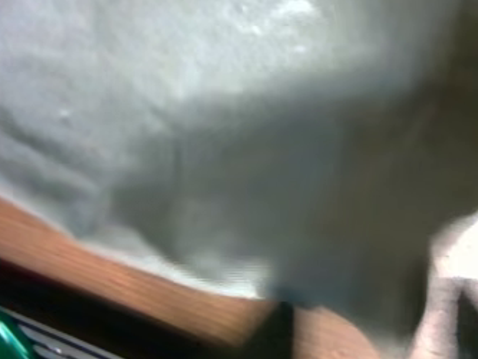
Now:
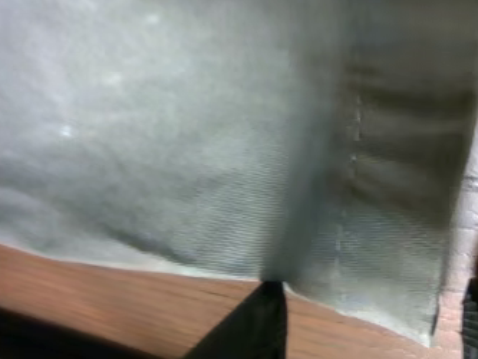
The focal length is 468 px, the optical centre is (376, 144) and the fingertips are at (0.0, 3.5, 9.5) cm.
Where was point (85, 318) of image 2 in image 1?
[119, 287]
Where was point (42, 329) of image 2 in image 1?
[70, 294]
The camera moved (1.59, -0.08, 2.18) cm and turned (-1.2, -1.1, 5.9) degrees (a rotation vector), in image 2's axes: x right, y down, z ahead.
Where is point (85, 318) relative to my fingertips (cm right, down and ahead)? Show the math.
Match in image 1: (119, 287)
Lens distortion: small
With the camera's turn undone = (119, 287) rotated by (1.2, 1.1, -5.9) degrees = (147, 300)
Parallax in x = 147 − 85 = 62 px
Pixels from centre = 147 − 376 = -229 px
Depth = (focal length × move right − pixels from centre × move ahead) ÷ parallax = (468 × 1.59 − (-229) × 2.18) ÷ 62 = (744.12 − (-499.22)) ÷ 62 = 1243.34 ÷ 62 = 20.1 cm
Right of the camera ≈ -12.7 cm
Down from the camera ≈ 7.5 cm
Offset = (right, down, depth) − fingertips = (-12.7, 7.5, 20.1) − (0.0, 3.5, 9.5) = (-12.7, 4.0, 10.6) cm
Between the fingers? no
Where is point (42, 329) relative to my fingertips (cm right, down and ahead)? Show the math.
Match in image 1: (70, 294)
Lens distortion: small
With the camera's turn undone = (70, 294) rotated by (1.2, 1.1, -5.9) degrees = (101, 311)
Parallax in x = 101 − 42 = 59 px
Pixels from centre = 101 − 376 = -275 px
Depth = (focal length × move right − pixels from centre × move ahead) ÷ parallax = (468 × 1.59 − (-275) × 2.18) ÷ 59 = (744.12 − (-599.5)) ÷ 59 = 1343.62 ÷ 59 = 22.8 cm
Right of the camera ≈ -16.5 cm
Down from the camera ≈ 9.1 cm
Offset = (right, down, depth) − fingertips = (-16.5, 9.1, 22.8) − (0.0, 3.5, 9.5) = (-16.5, 5.6, 13.3) cm
Between the fingers? no
